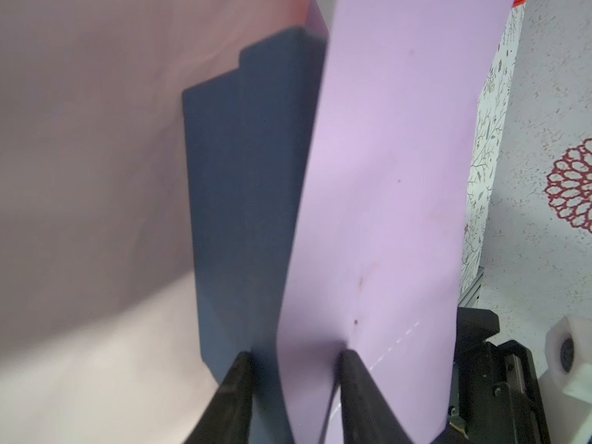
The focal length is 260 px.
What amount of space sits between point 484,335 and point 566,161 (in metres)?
0.495

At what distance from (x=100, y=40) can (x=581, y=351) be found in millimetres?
255

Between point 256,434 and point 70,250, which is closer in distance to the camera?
point 256,434

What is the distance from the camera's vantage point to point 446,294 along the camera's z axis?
146 mm

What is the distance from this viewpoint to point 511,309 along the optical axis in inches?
23.99

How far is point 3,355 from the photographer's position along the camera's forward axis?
8.9cm

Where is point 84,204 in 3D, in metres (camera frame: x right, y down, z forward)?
(-0.077, -0.006, 0.094)

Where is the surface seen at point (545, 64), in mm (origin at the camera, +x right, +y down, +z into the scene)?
(476, -281, 480)

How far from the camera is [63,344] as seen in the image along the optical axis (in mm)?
99

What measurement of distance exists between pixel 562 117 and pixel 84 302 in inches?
28.74

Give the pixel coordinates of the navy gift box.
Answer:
(239, 198)

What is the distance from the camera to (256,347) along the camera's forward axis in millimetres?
85

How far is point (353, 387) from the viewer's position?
0.075 m

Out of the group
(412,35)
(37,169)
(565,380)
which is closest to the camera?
(412,35)

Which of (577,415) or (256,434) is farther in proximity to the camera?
(577,415)

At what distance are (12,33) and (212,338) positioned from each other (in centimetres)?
12.1

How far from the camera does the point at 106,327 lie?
0.107 meters

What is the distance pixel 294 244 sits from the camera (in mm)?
67
